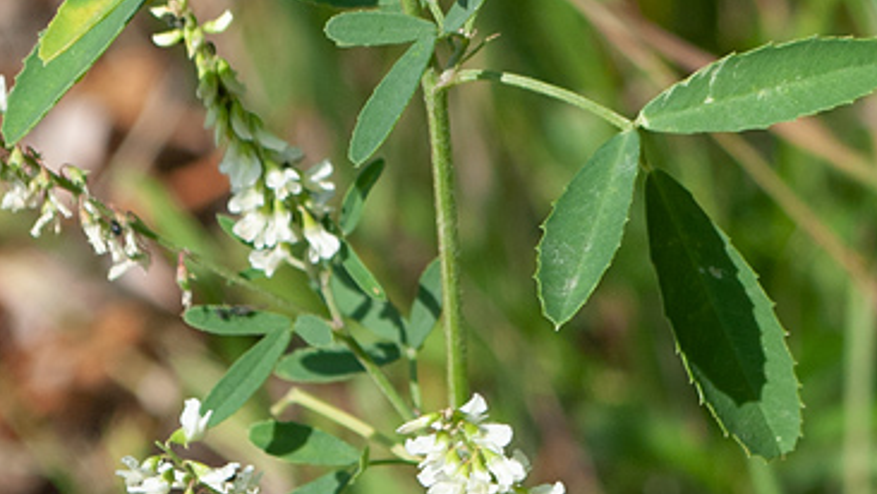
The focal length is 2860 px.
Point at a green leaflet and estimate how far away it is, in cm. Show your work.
Pixel: (722, 324)
Opposite edges: (657, 173), (782, 456)
Size in pixels = sqrt((782 - 657)^2 + (456 - 173)^2) = 309 px
True size ≈ 2.4 cm
Depth = focal length * true size / size in pixels = 2860 * 2.4 / 309 = 22.2 cm
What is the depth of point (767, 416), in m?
0.221
